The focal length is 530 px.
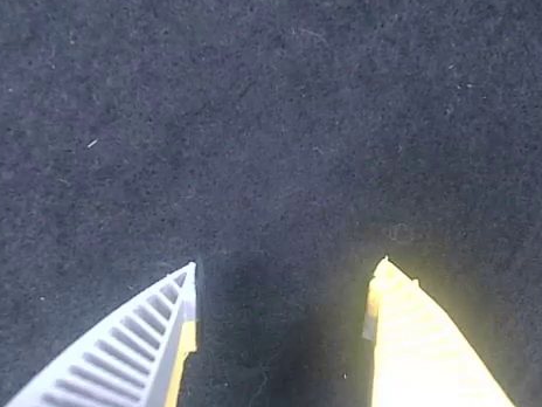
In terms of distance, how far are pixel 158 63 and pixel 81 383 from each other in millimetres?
84

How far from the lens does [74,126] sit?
13.6 centimetres

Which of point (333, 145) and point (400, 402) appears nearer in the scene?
point (400, 402)

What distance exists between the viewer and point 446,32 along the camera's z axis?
153 millimetres

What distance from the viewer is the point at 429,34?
152 millimetres

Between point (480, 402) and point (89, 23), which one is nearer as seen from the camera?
point (480, 402)

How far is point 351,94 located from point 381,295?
6.0cm

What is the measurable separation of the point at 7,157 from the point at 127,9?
0.048 meters

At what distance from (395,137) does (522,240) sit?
5.4cm

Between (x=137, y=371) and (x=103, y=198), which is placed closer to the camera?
(x=137, y=371)

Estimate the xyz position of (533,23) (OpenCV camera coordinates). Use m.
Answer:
(0.077, -0.053, 0.159)

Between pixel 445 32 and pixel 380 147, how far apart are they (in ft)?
0.123

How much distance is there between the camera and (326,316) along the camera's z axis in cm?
15.8

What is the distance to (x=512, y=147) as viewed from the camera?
0.534 feet

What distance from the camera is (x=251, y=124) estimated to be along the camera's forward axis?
0.477 ft

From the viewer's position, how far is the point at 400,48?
0.151 m

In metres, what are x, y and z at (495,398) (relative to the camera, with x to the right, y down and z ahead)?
(0.036, 0.031, 0.086)

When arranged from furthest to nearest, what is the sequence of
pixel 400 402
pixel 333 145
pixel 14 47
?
pixel 333 145, pixel 14 47, pixel 400 402

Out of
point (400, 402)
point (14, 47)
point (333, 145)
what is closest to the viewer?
point (400, 402)

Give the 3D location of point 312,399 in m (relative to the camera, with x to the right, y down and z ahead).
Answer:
(0.012, 0.059, 0.161)

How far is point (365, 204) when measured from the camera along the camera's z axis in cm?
15.6

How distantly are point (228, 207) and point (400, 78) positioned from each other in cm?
6.1

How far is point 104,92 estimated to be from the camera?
136mm
